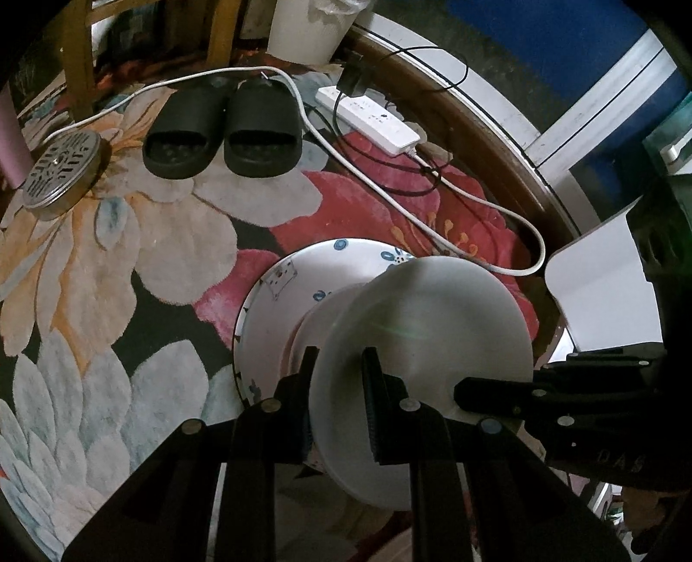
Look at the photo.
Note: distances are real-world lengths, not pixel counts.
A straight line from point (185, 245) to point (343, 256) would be fifteen centimetres long.
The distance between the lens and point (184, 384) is eighteen centimetres.
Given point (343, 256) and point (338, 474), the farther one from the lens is point (343, 256).
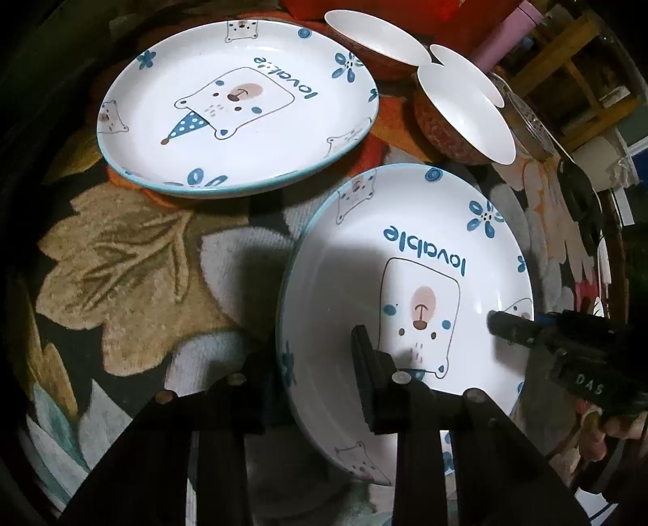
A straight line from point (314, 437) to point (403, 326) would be eight centimetres long.
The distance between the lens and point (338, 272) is thirteen centimetres.
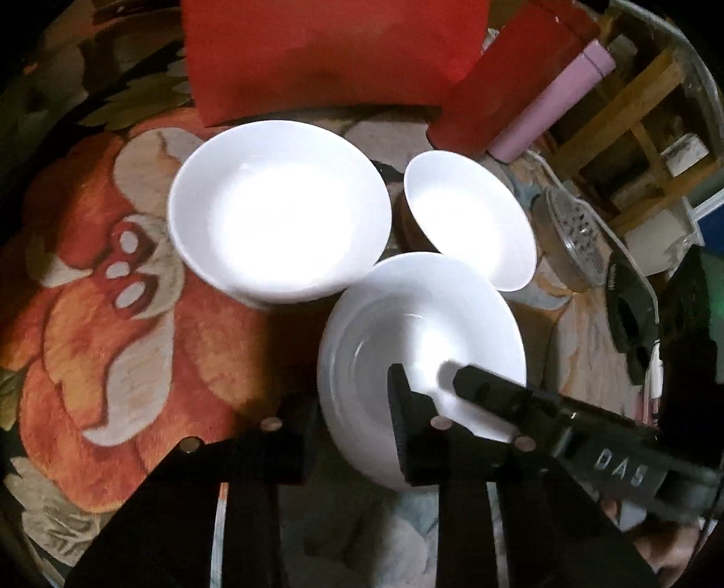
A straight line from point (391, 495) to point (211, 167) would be twenty-one centimetres long.
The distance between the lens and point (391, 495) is fourteen centimetres.
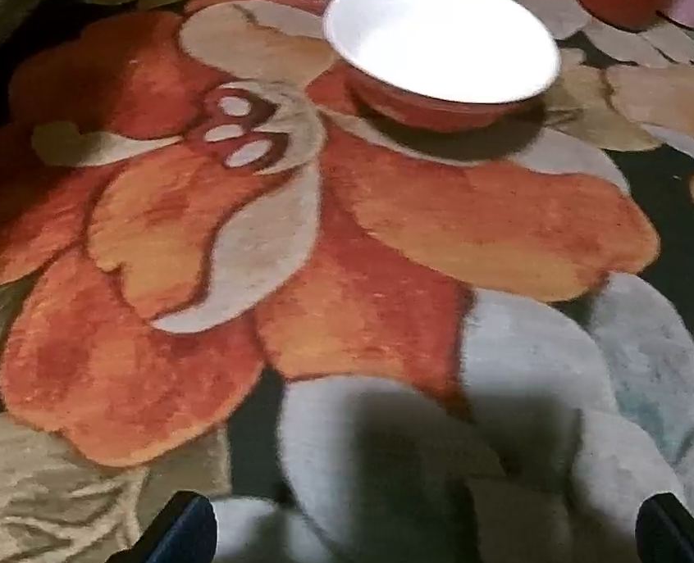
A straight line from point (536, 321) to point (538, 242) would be four centimetres long.
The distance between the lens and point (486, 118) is twenty-one centimetres.
